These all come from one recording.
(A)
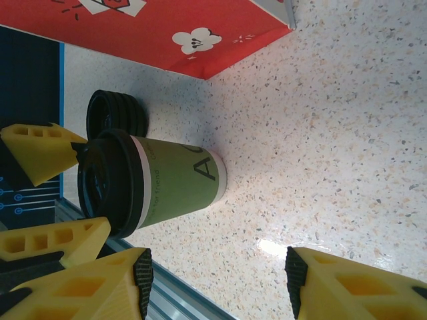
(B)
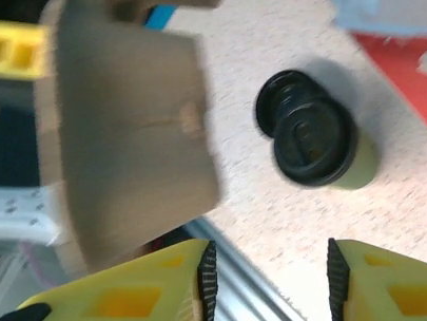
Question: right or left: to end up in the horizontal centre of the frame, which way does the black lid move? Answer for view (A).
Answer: right

